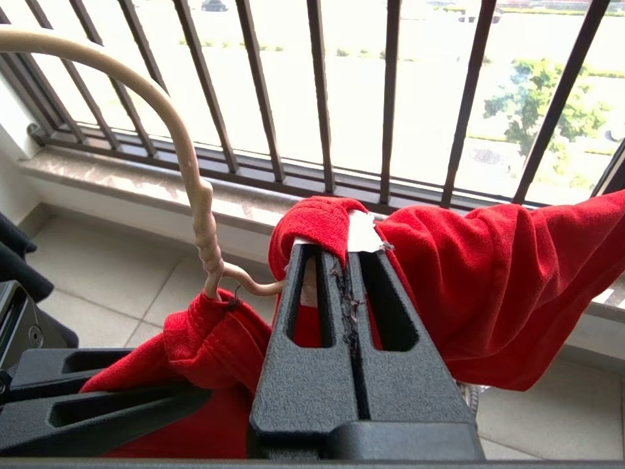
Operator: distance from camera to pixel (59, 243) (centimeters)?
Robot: 144.7
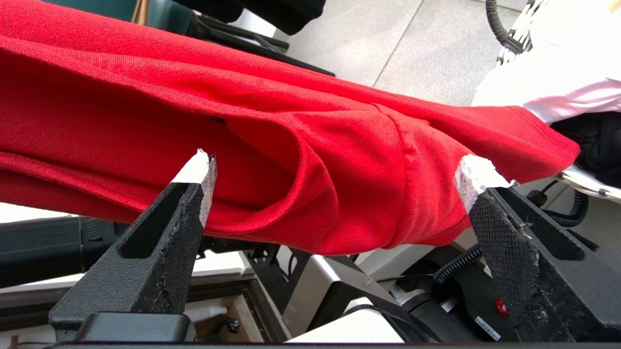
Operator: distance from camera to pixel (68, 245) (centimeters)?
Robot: 36.0
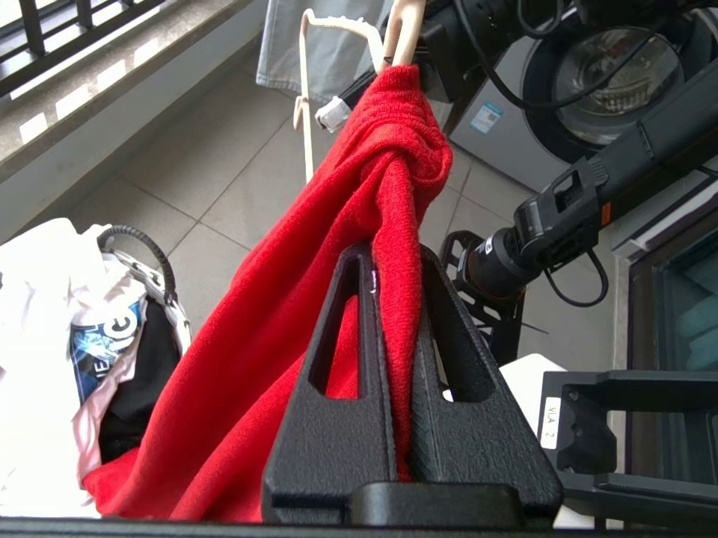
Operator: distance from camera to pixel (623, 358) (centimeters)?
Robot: 144.9
